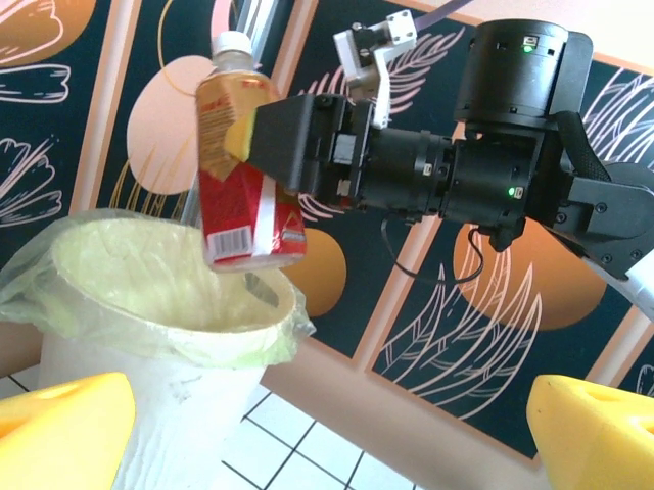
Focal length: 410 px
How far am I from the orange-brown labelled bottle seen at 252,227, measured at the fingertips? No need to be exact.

19 centimeters.

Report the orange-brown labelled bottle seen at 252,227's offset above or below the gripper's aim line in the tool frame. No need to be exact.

4 centimeters down.

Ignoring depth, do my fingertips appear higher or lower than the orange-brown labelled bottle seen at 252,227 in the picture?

Lower.

